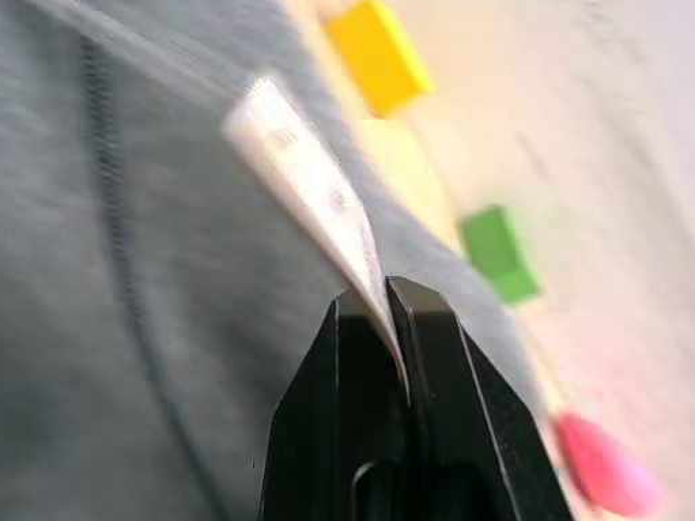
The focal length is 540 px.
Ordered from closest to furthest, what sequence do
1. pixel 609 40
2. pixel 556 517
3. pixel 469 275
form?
pixel 556 517 → pixel 469 275 → pixel 609 40

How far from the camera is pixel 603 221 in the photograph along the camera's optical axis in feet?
1.749

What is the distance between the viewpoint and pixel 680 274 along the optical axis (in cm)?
52.8

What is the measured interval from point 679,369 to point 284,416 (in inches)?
24.35

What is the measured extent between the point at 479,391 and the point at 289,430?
0.077 ft

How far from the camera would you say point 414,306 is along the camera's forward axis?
0.075 m

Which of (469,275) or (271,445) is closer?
(271,445)

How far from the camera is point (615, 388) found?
58.9 cm

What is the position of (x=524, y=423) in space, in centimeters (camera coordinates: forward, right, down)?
(6.5, 2.2, 2.0)

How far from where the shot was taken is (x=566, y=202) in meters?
0.537

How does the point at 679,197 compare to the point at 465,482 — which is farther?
the point at 679,197

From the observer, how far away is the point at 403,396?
0.067m

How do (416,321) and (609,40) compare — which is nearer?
(416,321)

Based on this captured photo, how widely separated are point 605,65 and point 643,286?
0.220 metres

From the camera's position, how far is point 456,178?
0.562 meters

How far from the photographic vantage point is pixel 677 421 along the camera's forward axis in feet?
1.904

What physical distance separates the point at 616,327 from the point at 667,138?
19.7 cm

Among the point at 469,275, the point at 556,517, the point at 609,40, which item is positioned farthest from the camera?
the point at 609,40

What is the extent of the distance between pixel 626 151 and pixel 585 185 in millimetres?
46

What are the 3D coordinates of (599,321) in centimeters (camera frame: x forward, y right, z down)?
(57.0, 26.6, 6.5)

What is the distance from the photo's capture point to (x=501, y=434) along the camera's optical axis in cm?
6.2

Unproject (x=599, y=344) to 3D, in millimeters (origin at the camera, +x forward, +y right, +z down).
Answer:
(578, 270, 91)

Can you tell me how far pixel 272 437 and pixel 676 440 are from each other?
665 mm
